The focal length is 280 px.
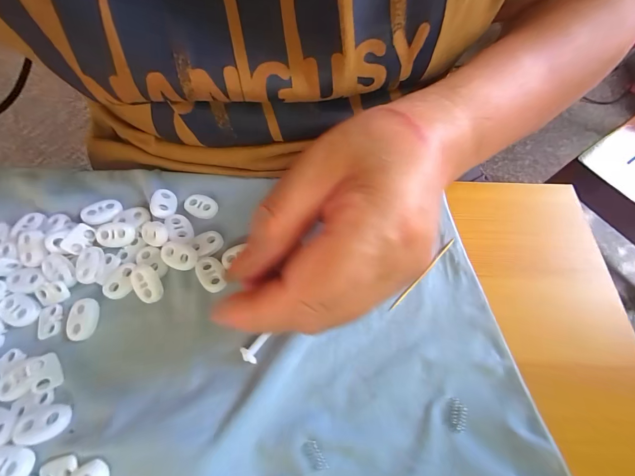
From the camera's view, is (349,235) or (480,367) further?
(480,367)

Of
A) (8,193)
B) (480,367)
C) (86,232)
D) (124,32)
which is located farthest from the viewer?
(8,193)

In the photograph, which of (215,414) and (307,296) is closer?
(307,296)

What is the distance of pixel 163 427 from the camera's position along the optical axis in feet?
0.437

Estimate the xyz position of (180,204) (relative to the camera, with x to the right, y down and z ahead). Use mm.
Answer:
(-91, -22, 188)

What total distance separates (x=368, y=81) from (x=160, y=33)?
104 millimetres

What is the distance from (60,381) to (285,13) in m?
0.213

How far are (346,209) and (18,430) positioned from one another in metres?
0.183

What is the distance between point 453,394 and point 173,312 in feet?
0.517

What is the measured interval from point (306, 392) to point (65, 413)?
0.117 metres

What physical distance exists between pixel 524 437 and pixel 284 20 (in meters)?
0.229

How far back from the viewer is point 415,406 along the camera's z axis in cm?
14.3

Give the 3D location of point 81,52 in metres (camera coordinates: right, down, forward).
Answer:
(-0.106, -0.084, 0.127)

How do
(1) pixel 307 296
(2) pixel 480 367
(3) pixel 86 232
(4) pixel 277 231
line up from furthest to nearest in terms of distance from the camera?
(3) pixel 86 232 > (2) pixel 480 367 > (4) pixel 277 231 > (1) pixel 307 296

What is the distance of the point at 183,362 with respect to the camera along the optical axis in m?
0.150

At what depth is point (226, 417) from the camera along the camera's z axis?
5.27 inches

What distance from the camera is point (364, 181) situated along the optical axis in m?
0.095

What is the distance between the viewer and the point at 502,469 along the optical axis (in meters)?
0.130

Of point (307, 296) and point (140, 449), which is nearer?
point (307, 296)

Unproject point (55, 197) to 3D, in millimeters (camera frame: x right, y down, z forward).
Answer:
(-175, -27, 188)

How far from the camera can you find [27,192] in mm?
191

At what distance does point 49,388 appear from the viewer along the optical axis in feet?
0.464

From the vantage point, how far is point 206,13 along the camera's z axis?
13.2 centimetres
